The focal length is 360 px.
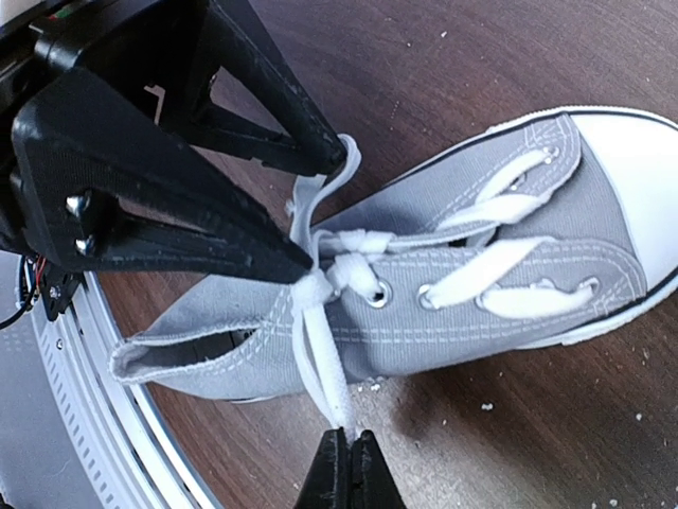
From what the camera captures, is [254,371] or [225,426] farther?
[225,426]

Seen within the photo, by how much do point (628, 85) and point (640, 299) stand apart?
0.120m

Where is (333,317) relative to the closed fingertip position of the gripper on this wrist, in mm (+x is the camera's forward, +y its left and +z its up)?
(15, 5, 35)

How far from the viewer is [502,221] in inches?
3.92

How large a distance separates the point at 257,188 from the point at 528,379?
0.553 ft

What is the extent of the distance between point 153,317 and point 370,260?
175 mm

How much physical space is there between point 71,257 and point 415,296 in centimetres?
10.2

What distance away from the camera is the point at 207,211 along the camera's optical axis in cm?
7.6

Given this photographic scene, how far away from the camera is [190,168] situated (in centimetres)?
7.1

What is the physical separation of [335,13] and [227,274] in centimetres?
20.2

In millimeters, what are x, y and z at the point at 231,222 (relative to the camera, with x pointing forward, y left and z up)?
(80, 26, 7)

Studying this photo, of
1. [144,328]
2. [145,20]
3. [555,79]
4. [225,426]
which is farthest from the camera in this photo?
[144,328]

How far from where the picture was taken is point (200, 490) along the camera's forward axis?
17.5 cm

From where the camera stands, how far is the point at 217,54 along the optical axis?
9.9cm

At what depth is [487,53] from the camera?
16.4 centimetres

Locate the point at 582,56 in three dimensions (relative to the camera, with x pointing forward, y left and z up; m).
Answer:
(0.144, -0.128, 0.105)

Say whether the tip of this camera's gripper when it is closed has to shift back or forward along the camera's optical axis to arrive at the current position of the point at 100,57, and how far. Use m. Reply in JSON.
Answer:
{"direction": "back", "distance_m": 0.030}

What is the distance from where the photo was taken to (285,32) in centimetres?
22.0

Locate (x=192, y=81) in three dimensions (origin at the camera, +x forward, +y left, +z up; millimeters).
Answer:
(109, 53, 60)

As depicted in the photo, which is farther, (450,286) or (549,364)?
(549,364)

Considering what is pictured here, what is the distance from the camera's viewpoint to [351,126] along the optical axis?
0.184 meters

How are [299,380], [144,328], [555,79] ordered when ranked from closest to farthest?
[299,380] → [555,79] → [144,328]

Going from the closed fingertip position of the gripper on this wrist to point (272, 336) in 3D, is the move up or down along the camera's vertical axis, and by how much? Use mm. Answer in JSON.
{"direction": "up", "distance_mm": 28}

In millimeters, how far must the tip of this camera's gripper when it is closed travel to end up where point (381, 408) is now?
62

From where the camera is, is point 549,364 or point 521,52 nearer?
point 549,364

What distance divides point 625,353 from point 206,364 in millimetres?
168

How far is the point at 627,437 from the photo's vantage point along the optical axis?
107 millimetres
